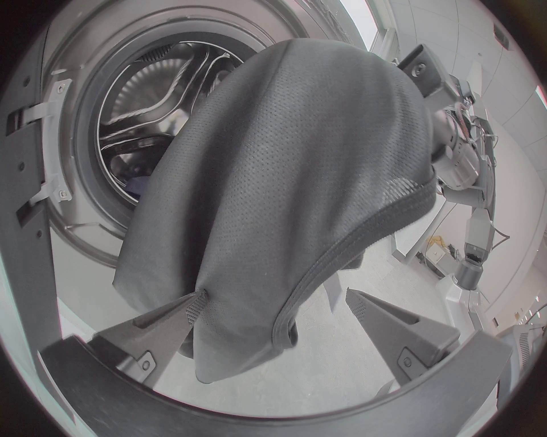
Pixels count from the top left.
* **the spot at pixel 325,350 observed depth:** 15.5 inches
* **the spot at pixel 175,119 observed depth:** 11.8 inches
* **the spot at pixel 350,319 observed depth:** 21.2 inches
* **the spot at pixel 302,338 observed depth:** 16.5 inches
* **the spot at pixel 367,263 observed depth:** 39.9 inches
* **the spot at pixel 367,268 observed depth:** 37.7 inches
* **range to the spot at pixel 389,288:** 33.4 inches
* **Euclidean the spot at pixel 367,268–the spot at pixel 302,338:** 31.9 inches
